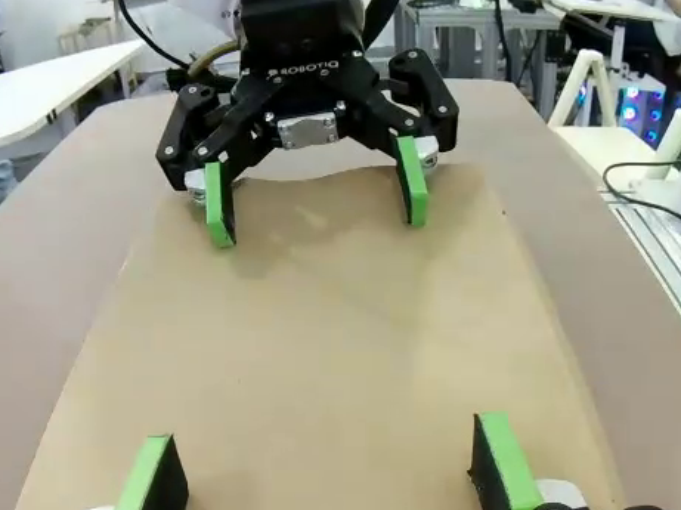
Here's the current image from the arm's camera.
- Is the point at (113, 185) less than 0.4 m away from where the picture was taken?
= nope
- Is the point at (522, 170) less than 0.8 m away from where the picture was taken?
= yep
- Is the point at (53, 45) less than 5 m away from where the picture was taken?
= yep
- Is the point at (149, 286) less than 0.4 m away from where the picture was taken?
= yep
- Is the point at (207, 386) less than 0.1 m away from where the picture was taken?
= nope
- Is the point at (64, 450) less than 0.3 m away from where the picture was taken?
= yep
